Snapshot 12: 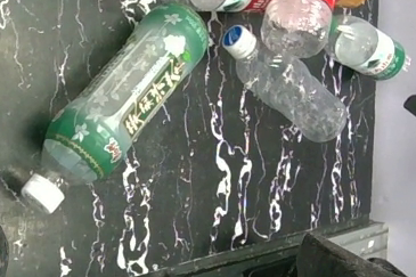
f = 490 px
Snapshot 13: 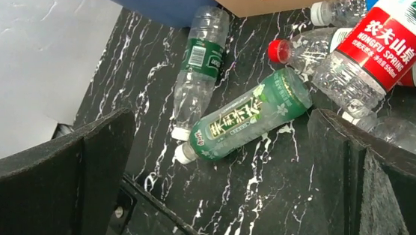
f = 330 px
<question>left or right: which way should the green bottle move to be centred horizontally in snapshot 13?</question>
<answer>left</answer>
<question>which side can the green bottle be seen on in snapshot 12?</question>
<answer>left</answer>
